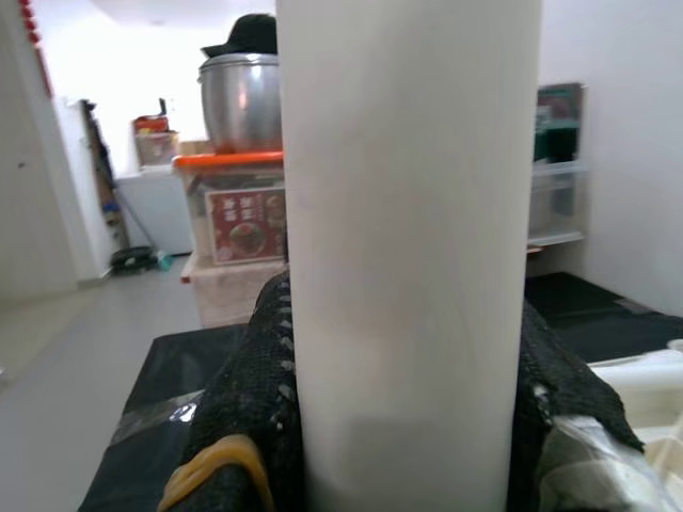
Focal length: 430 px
| range to the metal pot | 1120 mm |
| d(the spot at (212, 208), the spot at (489, 156)) | 1124 mm |
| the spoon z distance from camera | spoon not found |
